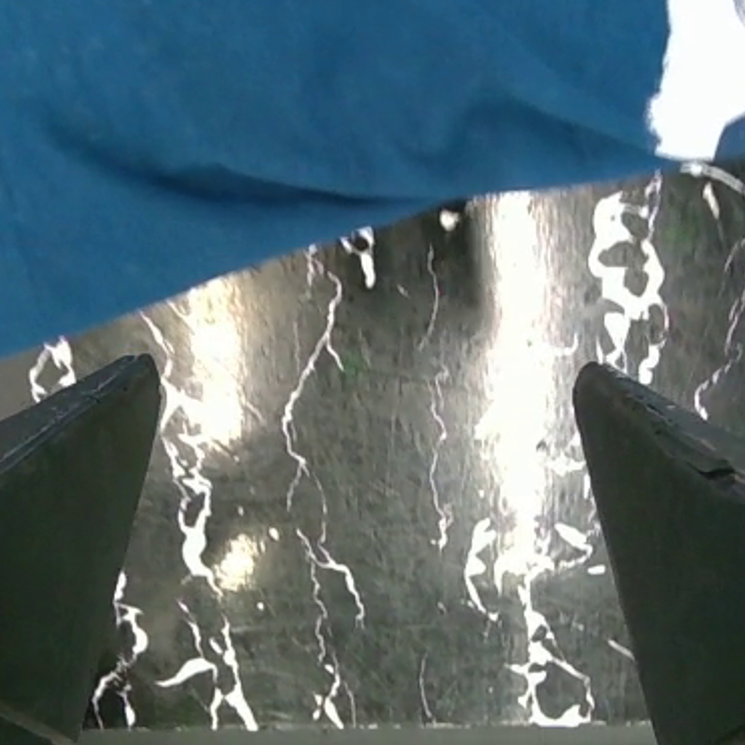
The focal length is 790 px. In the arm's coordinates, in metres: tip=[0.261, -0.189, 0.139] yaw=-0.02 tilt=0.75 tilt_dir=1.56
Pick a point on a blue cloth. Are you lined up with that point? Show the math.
Blue cloth: at (219, 33)
Spot straight below the gripper: (375, 298)
Offset right in the image ≈ -0.053 m
Offset up in the image ≈ 0.091 m
Image right, in the arm's axes = (cos(yaw), sin(yaw)) = (cos(-0.02), sin(-0.02)) = (1.000, -0.020)
Image up, in the arm's axes = (-sin(yaw), cos(yaw)) = (0.020, 1.000)
Move = offset right · image right + offset up · image up = -0.053 · (1.000, -0.020) + 0.091 · (0.020, 1.000) = (-0.051, 0.092) m
New position = tip + move = (0.261, -0.189) + (-0.051, 0.092) = (0.210, -0.097) m
Distance to move = √((-0.051)² + 0.092²) = 0.105 m
Lined up (within 0.02 m)? 0.105 ≥ 0.02, so no
